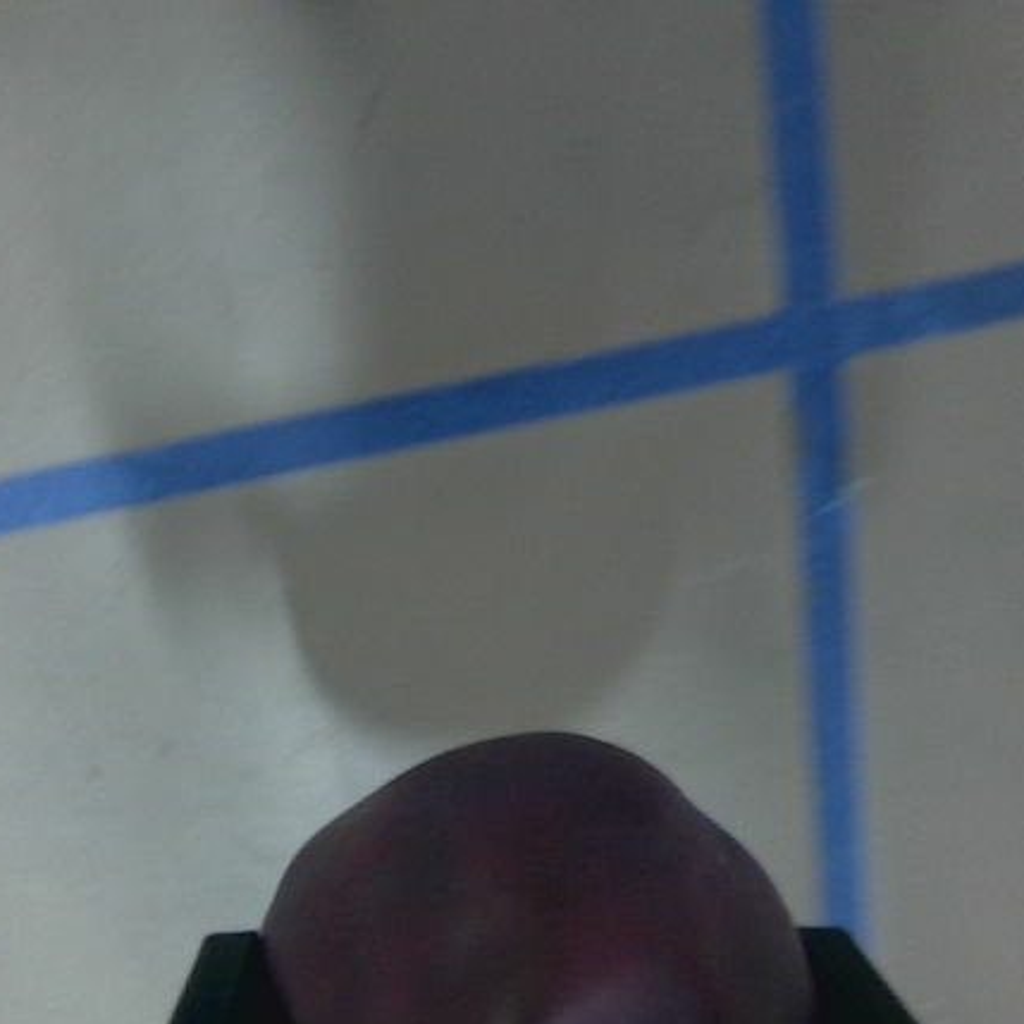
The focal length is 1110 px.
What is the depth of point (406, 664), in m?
0.217
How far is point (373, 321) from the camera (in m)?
0.194
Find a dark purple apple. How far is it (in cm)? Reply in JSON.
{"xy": [521, 944], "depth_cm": 11.8}
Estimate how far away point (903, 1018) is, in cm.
12.3
